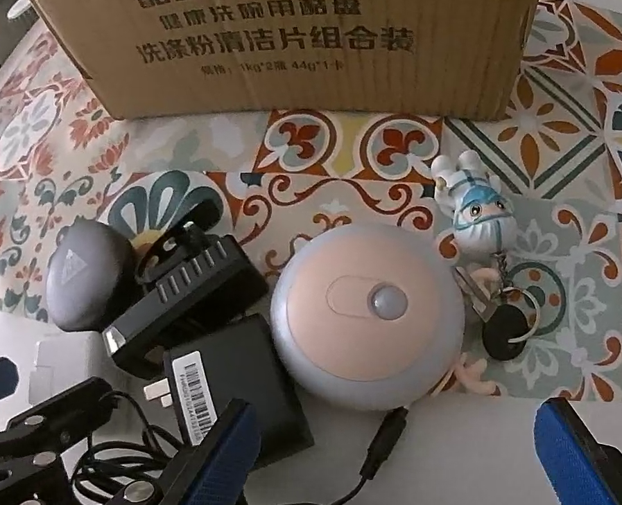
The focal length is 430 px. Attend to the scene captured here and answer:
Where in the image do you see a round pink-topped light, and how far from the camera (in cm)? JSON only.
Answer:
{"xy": [370, 314], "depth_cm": 13.7}

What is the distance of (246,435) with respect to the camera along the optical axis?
10.1cm

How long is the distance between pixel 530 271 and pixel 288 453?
0.401 feet

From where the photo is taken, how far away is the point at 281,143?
0.215m

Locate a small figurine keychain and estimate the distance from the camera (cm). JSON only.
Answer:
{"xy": [481, 217], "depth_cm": 15.2}

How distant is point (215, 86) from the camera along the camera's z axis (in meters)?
0.207

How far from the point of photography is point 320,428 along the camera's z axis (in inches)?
6.17

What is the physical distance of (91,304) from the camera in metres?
0.172

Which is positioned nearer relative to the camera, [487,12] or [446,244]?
[487,12]

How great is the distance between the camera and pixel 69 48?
0.183m

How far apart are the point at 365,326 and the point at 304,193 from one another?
85 mm

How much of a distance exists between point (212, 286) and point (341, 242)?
52mm

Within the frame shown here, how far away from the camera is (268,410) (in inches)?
5.28

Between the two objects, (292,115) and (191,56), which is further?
(292,115)

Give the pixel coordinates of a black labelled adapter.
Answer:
(231,391)

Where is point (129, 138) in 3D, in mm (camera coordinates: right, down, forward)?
(-115, -71, 244)

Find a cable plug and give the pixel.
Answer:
(384, 446)

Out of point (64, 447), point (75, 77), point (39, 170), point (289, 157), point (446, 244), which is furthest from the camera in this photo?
point (75, 77)

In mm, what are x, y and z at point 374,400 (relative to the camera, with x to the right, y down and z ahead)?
(20, 49, 136)

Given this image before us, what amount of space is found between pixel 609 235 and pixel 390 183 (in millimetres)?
108

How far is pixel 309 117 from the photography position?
0.219m
